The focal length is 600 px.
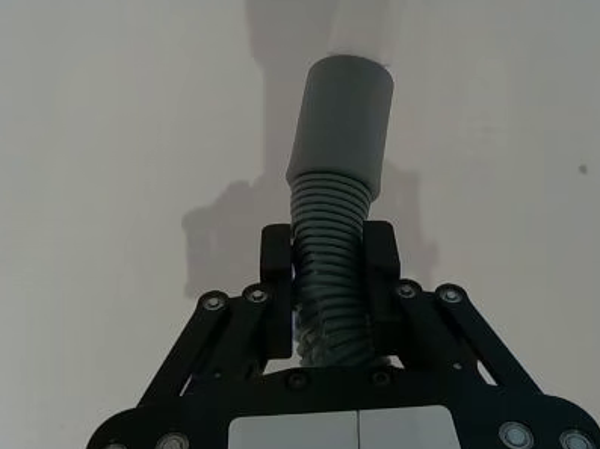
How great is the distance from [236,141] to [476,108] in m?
0.104

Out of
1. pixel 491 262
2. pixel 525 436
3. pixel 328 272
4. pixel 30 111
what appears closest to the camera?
pixel 525 436

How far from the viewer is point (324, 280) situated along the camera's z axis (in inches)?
6.35

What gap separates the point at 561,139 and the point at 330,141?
0.462 ft

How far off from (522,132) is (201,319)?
17.3cm

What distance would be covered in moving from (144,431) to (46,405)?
0.120m

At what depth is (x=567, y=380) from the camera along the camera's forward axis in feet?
0.849

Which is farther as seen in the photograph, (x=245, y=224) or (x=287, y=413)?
(x=245, y=224)

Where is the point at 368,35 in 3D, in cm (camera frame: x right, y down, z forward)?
(2.0, -5.6, 17.2)

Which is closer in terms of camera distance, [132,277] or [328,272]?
[328,272]

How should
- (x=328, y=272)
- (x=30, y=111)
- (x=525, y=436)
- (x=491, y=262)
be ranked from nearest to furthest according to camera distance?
1. (x=525, y=436)
2. (x=328, y=272)
3. (x=30, y=111)
4. (x=491, y=262)

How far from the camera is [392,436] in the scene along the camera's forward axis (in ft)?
0.345

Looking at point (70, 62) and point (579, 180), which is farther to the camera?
point (579, 180)

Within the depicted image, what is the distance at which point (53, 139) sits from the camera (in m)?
0.209

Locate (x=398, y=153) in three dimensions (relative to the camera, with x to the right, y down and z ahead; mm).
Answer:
(40, -29, 240)

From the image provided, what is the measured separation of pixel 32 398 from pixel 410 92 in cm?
18.1

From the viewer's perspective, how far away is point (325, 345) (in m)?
0.155

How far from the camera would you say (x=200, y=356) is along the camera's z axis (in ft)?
0.454

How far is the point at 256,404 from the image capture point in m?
0.114

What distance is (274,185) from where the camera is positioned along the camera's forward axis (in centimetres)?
22.7

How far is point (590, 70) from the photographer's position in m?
0.263

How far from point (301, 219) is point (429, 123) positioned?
0.101m

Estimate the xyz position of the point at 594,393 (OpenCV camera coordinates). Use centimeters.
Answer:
(12.9, 7.4, 26.2)
